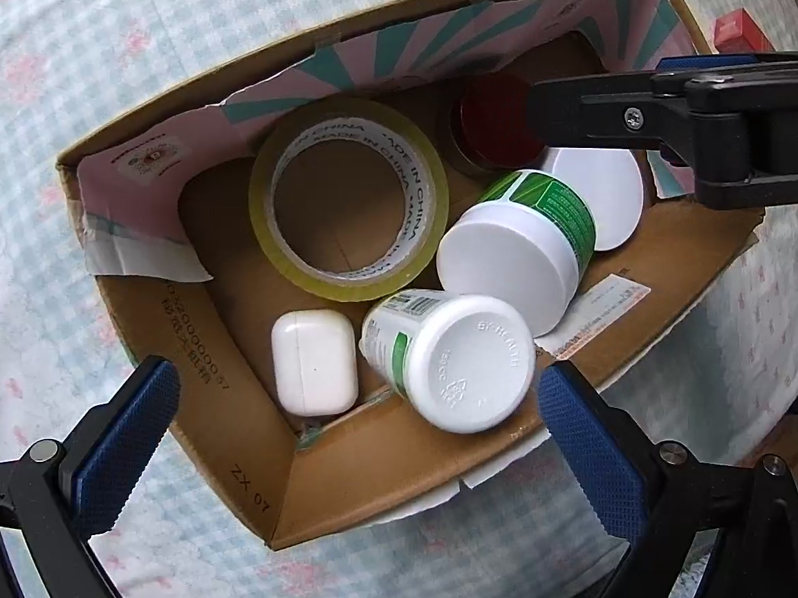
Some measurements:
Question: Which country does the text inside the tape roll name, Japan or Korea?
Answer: Neither, it says China.

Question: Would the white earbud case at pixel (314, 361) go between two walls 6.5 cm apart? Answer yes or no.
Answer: Yes

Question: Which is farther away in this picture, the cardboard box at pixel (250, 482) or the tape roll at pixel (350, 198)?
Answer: The tape roll

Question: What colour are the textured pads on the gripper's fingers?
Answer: The pads on the gripper's fingers are blue.

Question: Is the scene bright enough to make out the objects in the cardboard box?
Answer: Yes, it's well lit.

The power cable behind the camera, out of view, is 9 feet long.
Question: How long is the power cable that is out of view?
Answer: The power cable is 9 feet long.

